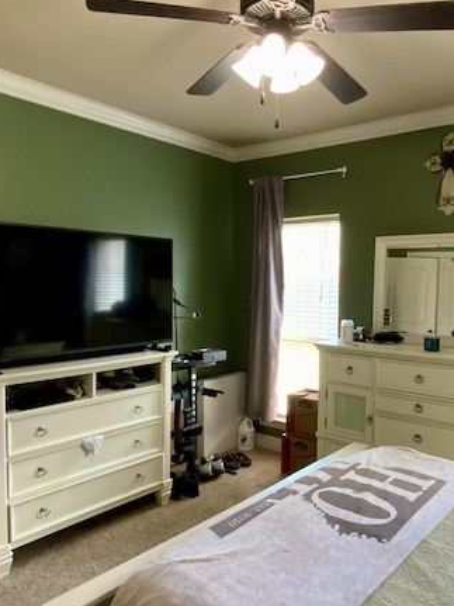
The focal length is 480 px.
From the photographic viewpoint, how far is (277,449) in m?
4.06

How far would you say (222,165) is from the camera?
4.23 metres

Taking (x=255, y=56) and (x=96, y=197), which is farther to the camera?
(x=96, y=197)

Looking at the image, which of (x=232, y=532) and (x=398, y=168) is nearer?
(x=232, y=532)

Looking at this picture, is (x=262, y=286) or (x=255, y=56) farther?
(x=262, y=286)

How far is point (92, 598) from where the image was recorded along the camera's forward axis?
1270 millimetres

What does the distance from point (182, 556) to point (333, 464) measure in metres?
0.82

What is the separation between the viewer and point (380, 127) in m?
3.32

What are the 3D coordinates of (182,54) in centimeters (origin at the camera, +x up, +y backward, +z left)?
(126, -250, 20)

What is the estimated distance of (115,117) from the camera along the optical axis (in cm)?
347

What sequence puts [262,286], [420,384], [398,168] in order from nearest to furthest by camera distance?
[420,384], [398,168], [262,286]

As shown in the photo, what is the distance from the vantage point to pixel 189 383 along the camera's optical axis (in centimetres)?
355

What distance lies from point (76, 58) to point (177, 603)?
2590 millimetres

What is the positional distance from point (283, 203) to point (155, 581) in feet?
10.4

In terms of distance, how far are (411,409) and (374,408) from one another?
0.24m

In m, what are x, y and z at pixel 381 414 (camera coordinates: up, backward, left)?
(-0.71, -2.90, -1.01)

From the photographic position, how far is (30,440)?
2626 mm

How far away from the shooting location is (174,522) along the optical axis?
2983 millimetres

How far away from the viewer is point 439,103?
290 centimetres

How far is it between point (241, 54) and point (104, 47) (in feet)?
3.26

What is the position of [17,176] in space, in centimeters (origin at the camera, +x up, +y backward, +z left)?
(75, -312, 120)

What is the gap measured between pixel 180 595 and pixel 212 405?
275 centimetres

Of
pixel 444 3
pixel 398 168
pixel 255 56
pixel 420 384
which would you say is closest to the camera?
pixel 444 3
